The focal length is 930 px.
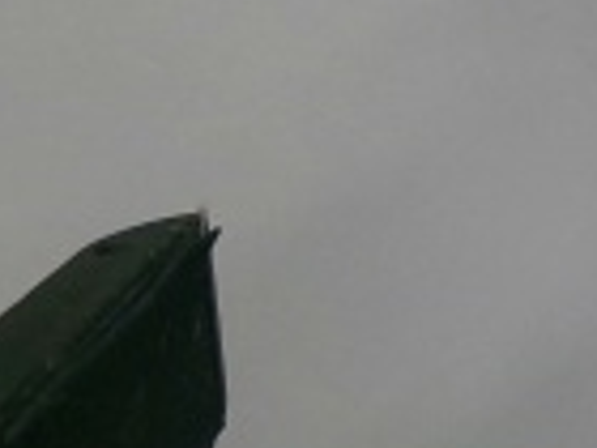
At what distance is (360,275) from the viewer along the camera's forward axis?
21.9cm

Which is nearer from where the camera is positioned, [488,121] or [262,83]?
[488,121]

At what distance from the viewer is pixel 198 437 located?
9.4 centimetres

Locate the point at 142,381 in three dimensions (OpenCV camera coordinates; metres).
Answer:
(-0.013, 0.013, 0.083)

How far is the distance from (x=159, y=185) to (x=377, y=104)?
2.36 inches

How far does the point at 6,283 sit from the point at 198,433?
15.2cm

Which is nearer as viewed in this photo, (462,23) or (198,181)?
(198,181)

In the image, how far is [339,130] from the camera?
25.0cm

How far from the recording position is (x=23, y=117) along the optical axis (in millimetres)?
270

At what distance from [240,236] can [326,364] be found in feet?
0.141

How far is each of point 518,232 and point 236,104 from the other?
87 mm

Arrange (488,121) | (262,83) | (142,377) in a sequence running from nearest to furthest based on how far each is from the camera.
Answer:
(142,377) → (488,121) → (262,83)

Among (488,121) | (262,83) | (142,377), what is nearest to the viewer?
(142,377)

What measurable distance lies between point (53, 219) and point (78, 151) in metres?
0.023

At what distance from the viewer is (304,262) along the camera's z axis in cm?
22.4

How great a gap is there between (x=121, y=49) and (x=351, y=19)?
66 mm

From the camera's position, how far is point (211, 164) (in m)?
0.249

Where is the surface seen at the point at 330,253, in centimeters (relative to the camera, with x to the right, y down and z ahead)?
(0.8, 0.7, 22.4)

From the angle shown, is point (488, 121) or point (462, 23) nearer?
point (488, 121)

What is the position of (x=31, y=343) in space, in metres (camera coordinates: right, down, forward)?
(-0.019, 0.009, 0.076)

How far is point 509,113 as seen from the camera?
0.244 m

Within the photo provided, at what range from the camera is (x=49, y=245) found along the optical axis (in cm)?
24.0

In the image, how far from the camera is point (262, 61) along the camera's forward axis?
0.271 meters
